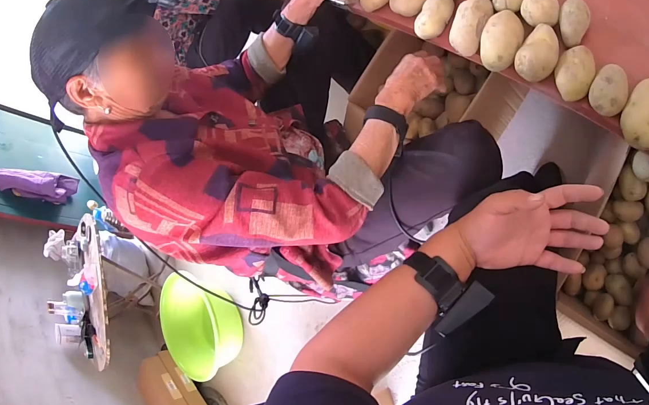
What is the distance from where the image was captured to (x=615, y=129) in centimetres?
33.9

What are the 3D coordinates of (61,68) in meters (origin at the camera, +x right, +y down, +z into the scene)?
(-0.351, -0.151, 0.338)

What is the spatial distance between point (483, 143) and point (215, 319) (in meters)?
1.051

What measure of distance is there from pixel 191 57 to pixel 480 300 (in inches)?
39.87

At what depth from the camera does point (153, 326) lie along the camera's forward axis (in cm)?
164.7

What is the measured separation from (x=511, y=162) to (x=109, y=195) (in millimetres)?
855

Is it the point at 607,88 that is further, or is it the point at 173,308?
the point at 173,308

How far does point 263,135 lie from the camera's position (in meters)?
0.585

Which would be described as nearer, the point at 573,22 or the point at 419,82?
the point at 573,22

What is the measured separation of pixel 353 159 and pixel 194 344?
124.4cm

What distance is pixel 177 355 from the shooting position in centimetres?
128.8

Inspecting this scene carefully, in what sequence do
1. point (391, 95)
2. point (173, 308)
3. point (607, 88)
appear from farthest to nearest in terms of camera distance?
point (173, 308) → point (391, 95) → point (607, 88)

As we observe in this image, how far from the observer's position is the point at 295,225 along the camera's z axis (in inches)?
18.21

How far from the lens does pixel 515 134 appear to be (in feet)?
2.543

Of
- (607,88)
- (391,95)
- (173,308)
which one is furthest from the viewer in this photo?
(173,308)

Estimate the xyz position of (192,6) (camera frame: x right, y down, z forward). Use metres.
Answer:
(-0.418, -0.562, 0.884)

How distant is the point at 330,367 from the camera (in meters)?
0.330

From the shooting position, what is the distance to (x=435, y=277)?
347 mm

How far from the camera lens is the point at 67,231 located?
1.558m

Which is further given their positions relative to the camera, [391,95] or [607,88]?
[391,95]

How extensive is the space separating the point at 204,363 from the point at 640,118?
60.85 inches

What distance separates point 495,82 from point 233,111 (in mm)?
505

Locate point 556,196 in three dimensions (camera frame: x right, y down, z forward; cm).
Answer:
(24.2, 0.2, 31.2)
